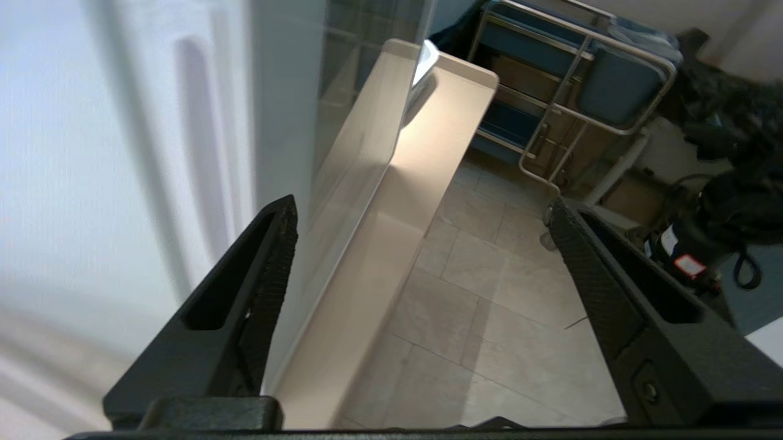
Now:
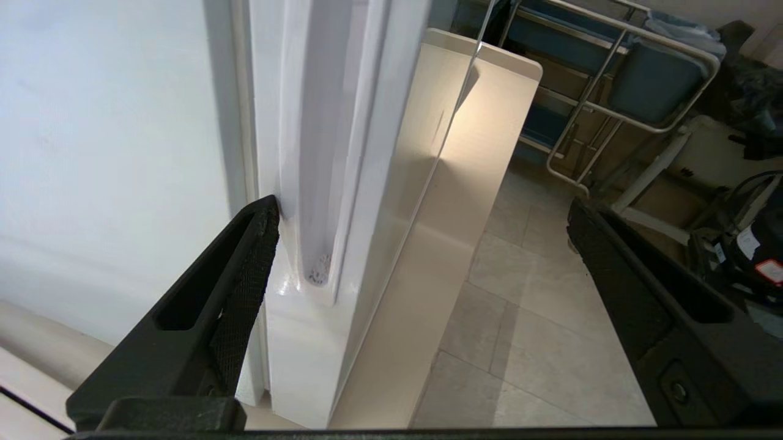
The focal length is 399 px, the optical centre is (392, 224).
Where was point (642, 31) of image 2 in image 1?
[603, 37]
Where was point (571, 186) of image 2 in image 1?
[543, 184]
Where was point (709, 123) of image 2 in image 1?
[666, 125]
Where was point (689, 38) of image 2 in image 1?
[647, 45]
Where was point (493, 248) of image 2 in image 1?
[468, 245]
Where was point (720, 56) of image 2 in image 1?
[676, 62]
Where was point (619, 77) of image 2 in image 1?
[586, 81]
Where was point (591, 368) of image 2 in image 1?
[559, 359]
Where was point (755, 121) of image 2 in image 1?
[705, 123]
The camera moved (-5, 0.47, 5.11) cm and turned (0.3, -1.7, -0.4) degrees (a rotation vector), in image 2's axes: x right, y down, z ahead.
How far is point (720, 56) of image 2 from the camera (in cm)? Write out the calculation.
In image 1: (676, 62)
Lens distortion: small
Without the rotation = (676, 62) rotated by (-0.3, 1.7, 0.4) degrees = (695, 63)
Disparity in x = 695 - 720 = -25 px
Pixels from centre = 695 - 392 = 303 px
Depth = (focal length * move right - pixels from centre * move ahead) / disparity = (399 * (-5) - 303 * 5.11) / (-25) = (-1995 - 1548.33) / (-25) = -3543.33 / (-25) = 141.7 cm
